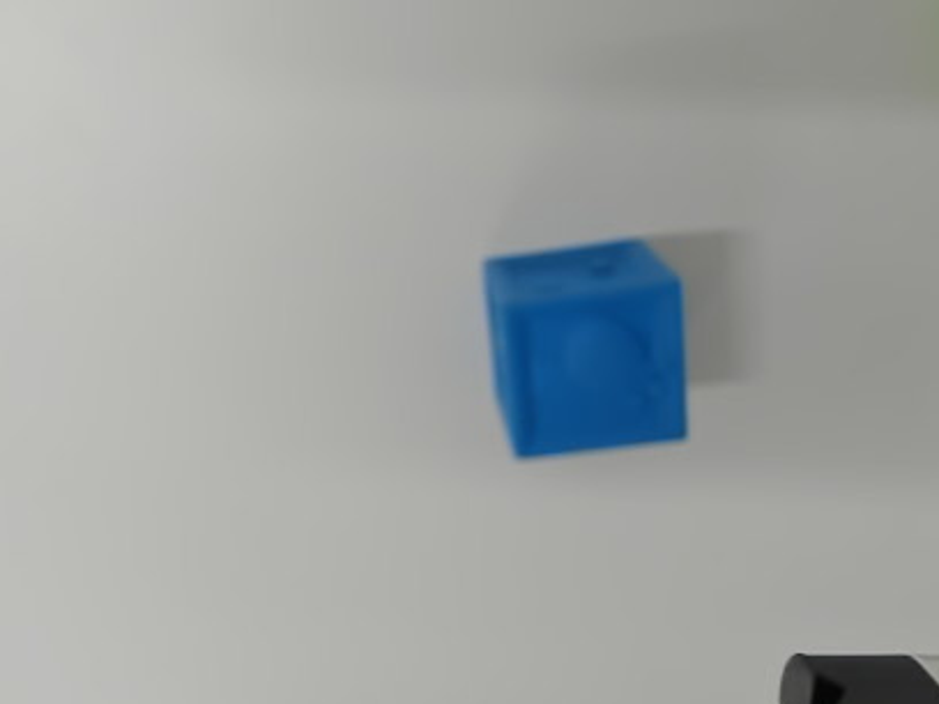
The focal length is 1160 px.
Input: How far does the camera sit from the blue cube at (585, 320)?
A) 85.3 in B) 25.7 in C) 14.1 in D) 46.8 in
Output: C)
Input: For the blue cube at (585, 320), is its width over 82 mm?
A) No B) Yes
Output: A)
